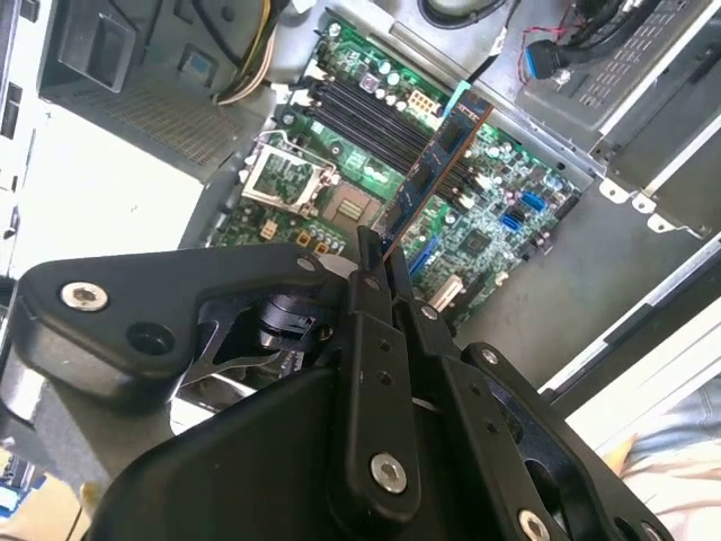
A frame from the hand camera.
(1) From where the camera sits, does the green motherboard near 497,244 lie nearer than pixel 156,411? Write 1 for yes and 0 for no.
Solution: 0
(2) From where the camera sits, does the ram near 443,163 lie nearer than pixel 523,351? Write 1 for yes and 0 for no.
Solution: 1
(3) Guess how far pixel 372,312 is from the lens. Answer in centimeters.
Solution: 11.0 centimeters
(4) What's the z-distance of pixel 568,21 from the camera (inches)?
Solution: 12.4 inches
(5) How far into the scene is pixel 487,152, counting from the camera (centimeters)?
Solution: 35.3 centimeters
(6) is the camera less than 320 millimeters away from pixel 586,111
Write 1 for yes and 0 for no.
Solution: 1
